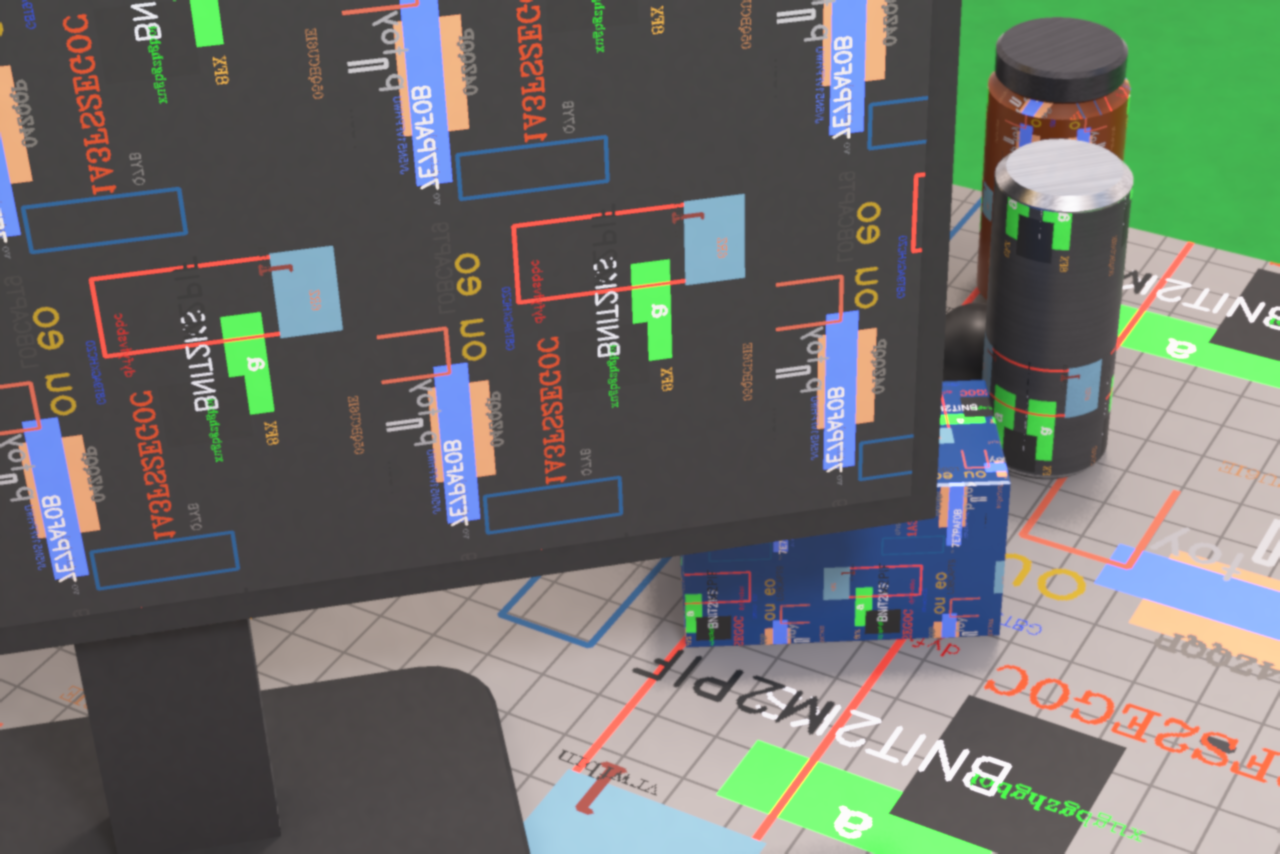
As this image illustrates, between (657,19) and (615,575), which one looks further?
(615,575)

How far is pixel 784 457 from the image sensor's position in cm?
79.1

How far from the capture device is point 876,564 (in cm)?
92.2

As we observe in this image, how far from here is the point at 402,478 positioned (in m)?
0.766

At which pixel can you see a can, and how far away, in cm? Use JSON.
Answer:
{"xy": [1055, 303], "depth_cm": 97.0}

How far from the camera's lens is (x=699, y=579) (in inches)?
36.37

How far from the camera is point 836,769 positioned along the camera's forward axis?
2.911 ft

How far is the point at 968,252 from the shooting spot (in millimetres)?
1170

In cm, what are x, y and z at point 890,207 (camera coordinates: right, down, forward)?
(7.5, -6.6, 74.5)

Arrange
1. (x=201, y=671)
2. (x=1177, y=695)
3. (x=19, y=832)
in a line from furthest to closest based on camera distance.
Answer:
(x=1177, y=695) > (x=19, y=832) > (x=201, y=671)

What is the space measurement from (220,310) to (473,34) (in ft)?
0.365

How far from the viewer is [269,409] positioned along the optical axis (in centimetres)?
74.2

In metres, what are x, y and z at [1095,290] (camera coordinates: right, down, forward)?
(0.177, -0.053, 0.969)

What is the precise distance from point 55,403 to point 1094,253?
0.420m

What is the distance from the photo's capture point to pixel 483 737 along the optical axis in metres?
0.891

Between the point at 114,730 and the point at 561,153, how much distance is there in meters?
0.253

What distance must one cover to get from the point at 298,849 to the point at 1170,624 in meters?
0.340

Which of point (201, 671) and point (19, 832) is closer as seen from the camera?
point (201, 671)
